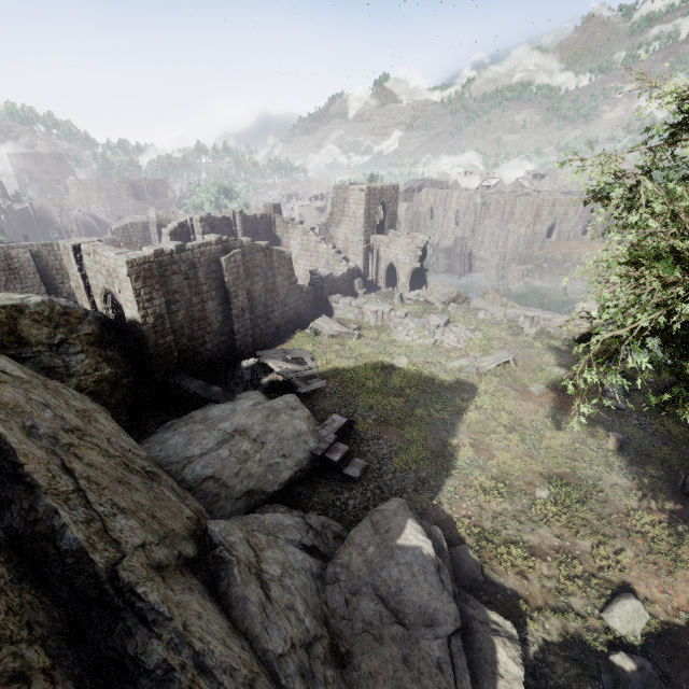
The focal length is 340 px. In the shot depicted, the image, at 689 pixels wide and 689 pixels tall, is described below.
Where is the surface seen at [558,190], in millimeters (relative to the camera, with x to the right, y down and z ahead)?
(49005, -35427, 79000)

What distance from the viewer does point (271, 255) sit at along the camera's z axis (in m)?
22.3

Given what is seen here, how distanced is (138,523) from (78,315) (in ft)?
36.5

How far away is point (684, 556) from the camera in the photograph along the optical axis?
9.39m

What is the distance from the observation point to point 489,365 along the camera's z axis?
18984 mm

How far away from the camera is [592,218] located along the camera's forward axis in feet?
172

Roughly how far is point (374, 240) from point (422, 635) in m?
33.0

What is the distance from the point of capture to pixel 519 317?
2548cm

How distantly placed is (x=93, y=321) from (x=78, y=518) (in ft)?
38.0

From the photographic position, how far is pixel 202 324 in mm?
19094

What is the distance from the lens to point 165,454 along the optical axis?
12.0m

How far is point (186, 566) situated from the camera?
6234 mm

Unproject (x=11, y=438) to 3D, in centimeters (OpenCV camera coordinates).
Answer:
(-557, 158, 576)

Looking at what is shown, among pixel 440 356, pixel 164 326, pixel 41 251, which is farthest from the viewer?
pixel 41 251

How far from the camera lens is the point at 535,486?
11914 mm

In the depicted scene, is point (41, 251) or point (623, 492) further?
point (41, 251)

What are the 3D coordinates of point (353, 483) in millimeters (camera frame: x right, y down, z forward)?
(329, 5014, 12391)

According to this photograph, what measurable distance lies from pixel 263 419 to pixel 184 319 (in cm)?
821

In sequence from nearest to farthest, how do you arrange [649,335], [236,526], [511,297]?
[649,335], [236,526], [511,297]

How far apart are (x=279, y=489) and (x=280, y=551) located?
379 centimetres

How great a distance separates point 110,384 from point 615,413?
70.2ft

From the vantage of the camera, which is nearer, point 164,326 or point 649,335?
point 649,335
